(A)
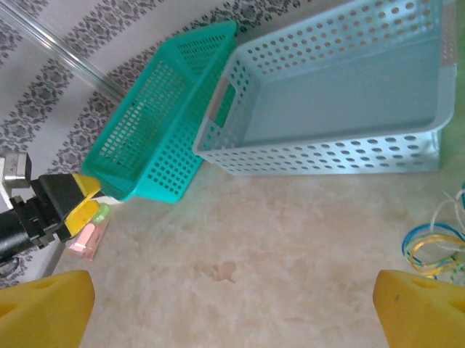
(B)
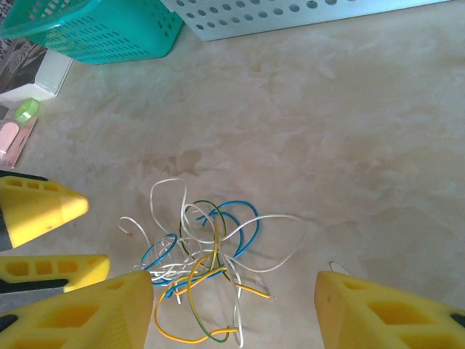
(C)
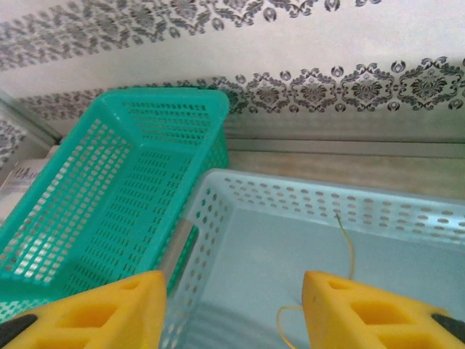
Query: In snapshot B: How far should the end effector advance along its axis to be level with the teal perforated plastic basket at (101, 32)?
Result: 27.6 centimeters.
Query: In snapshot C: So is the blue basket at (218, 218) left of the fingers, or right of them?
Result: Left.
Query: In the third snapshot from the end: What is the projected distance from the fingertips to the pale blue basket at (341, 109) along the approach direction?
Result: 31.4 centimeters.
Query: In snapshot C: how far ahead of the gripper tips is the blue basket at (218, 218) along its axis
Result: 22.7 centimeters.
